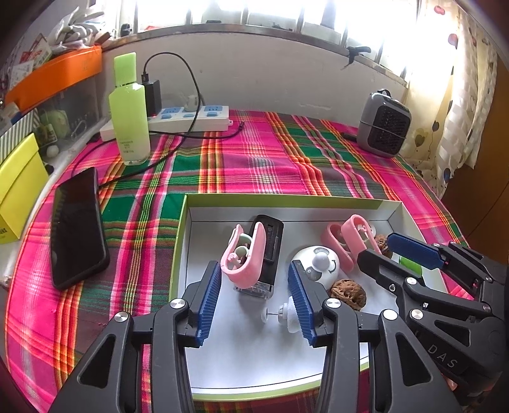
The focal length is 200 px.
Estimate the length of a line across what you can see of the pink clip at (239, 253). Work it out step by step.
Physical size ~ 2.4 cm
Endpoints: (224, 251), (263, 257)
Apparent size = sqrt((263 - 224)**2 + (257 - 251)**2) = 39 px
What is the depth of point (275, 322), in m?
0.13
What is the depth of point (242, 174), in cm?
23.4
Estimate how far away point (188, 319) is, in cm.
7.2
